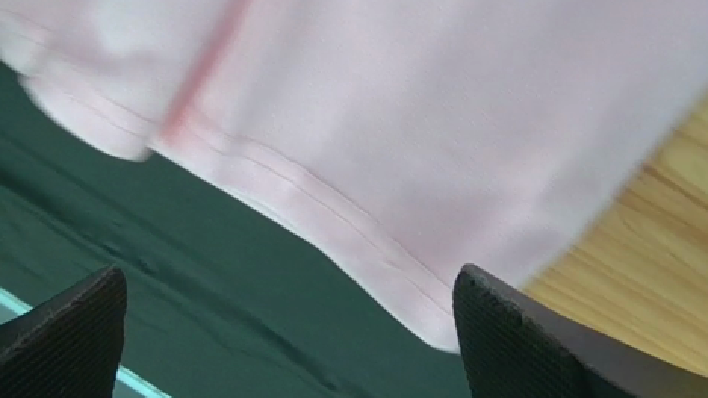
The z-distance from the camera to the spot at (203, 318) is 250 millimeters.
Measured from the camera, the spot at (306, 274) is 227 millimeters away.
Measured from the camera, the spot at (499, 59) is 178 millimeters away.
